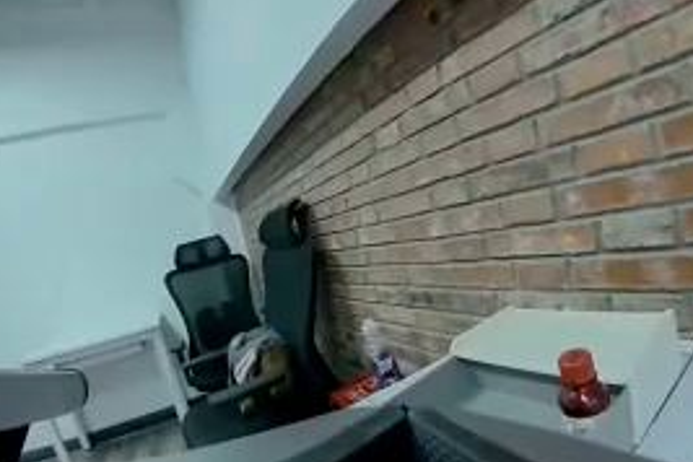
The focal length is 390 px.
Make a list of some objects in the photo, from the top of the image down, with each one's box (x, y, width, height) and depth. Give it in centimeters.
- black office chair: [182, 200, 158, 246]; 142.6 cm
- black office chair: [164, 236, 96, 156]; 231.0 cm
- white box: [449, 309, 236, 140]; 33.8 cm
- bottle with red cap: [558, 348, 52, 85]; 29.8 cm

